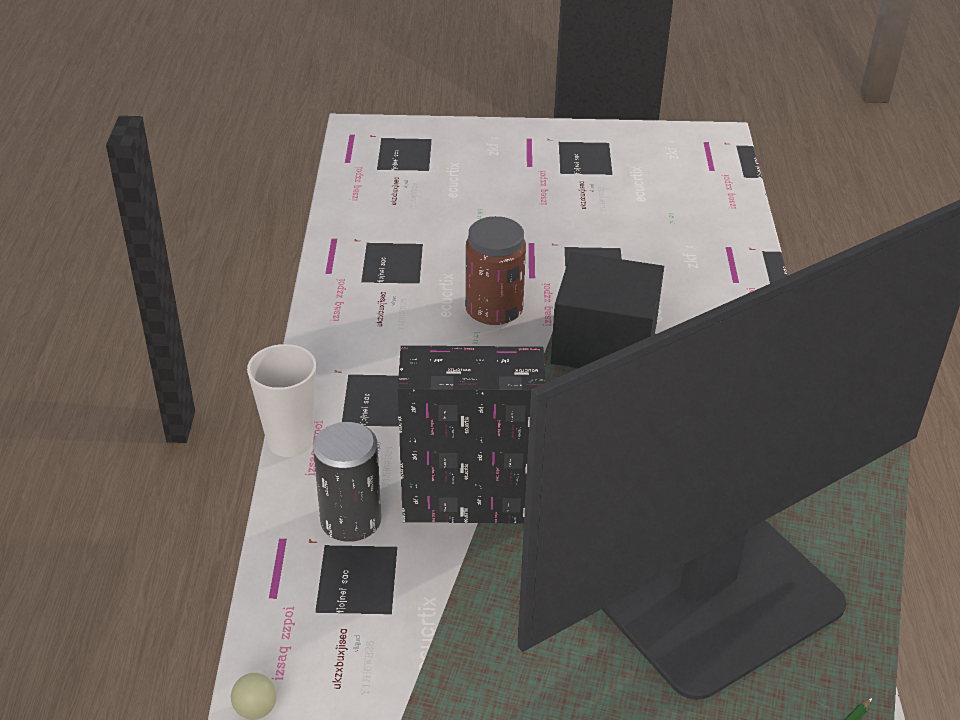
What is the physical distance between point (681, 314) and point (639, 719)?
61.8 cm

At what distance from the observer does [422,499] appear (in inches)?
54.65

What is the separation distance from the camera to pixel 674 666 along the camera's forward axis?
4.150 feet

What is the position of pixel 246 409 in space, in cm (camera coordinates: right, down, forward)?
(-51.1, 10.8, 285.0)

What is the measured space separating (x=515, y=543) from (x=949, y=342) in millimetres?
1988

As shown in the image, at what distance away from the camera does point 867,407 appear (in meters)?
1.269

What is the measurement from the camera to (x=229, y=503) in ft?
8.665

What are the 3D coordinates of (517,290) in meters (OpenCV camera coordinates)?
(0.047, -0.087, 1.639)

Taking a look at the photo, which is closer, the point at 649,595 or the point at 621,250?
the point at 649,595

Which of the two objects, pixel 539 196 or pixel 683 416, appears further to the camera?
pixel 539 196

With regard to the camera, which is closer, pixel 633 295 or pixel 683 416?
pixel 683 416

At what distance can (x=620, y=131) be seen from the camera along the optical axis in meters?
2.028

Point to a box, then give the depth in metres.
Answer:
[465,431], 1.322 metres

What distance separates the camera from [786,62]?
406.7 cm

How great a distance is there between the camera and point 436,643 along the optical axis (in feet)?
4.244

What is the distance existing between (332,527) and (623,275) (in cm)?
48.5

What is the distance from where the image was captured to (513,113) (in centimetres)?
381.1

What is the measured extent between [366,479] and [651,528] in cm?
32.0
